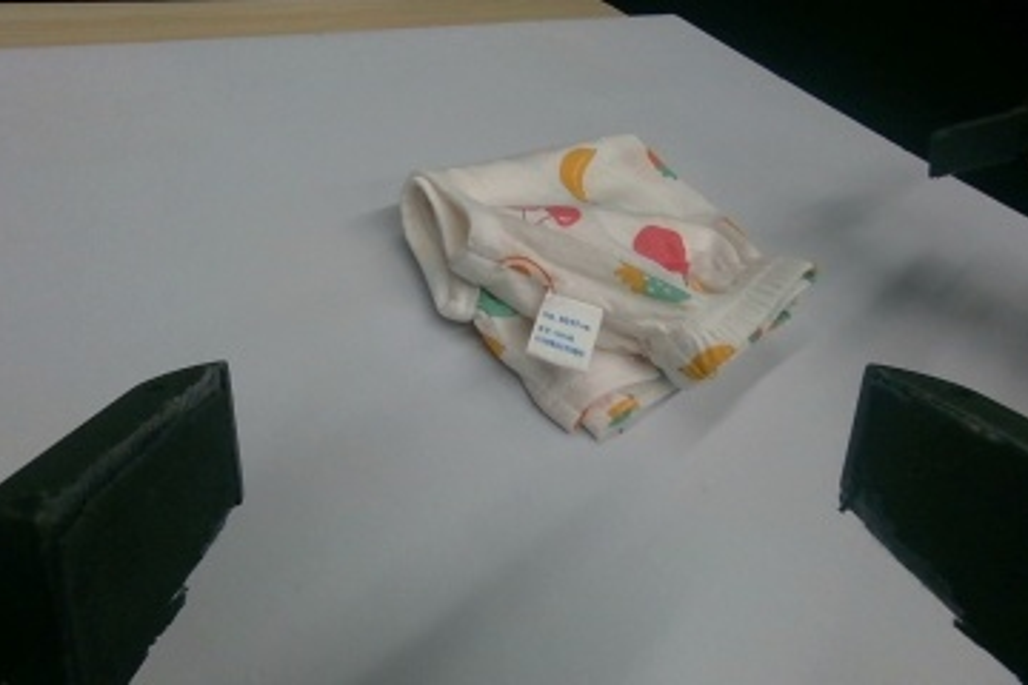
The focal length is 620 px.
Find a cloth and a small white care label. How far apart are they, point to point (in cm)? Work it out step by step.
Cloth: at (575, 221), depth: about 25.3 cm
Small white care label: at (558, 343), depth: about 20.1 cm
Gap across the image: about 5.2 cm
Depth gap = 25.3 - 20.1 = 5.2 cm
Total distance = sqrt(gap across the image^2 + depth gap^2) = sqrt(5.2^2 + 5.2^2) = 7.4 cm
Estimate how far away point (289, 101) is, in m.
0.31
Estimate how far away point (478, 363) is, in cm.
21.8
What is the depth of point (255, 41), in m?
0.34
